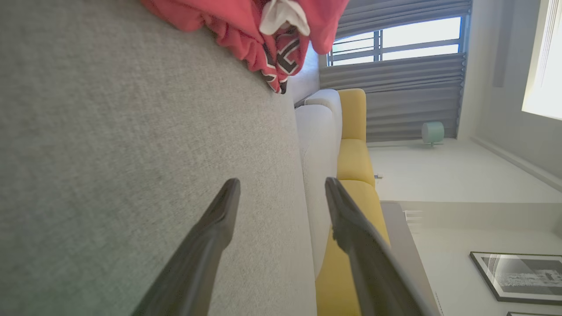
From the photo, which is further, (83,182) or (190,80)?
(190,80)

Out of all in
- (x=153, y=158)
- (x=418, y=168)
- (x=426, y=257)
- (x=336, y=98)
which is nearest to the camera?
(x=153, y=158)

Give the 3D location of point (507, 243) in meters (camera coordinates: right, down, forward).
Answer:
(1.810, 0.612, 1.615)

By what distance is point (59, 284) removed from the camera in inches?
2.90

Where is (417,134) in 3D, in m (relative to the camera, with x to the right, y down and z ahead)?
(2.210, -0.539, 3.427)

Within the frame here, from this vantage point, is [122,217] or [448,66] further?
[448,66]

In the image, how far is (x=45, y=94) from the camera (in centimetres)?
6.9

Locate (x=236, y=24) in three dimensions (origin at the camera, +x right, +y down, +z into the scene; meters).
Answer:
(-0.027, -0.087, 0.129)

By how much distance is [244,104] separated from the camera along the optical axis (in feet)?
0.605

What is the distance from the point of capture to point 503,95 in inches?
101.42

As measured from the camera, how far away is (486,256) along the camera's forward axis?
4.970ft

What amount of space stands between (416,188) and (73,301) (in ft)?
8.016

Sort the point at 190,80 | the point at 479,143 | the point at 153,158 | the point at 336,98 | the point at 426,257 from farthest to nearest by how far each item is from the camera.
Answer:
the point at 479,143 > the point at 336,98 > the point at 426,257 > the point at 190,80 > the point at 153,158

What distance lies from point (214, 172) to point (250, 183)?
1.93 inches

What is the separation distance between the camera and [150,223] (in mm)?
105

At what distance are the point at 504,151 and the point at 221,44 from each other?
364.3cm

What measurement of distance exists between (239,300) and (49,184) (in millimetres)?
154

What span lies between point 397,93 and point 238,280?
12.470 ft

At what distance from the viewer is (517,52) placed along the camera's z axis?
2294 millimetres

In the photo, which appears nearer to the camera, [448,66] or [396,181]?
[396,181]

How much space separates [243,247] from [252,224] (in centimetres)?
2.2

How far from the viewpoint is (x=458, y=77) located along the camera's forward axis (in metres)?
2.991

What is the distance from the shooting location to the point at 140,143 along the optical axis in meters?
0.100
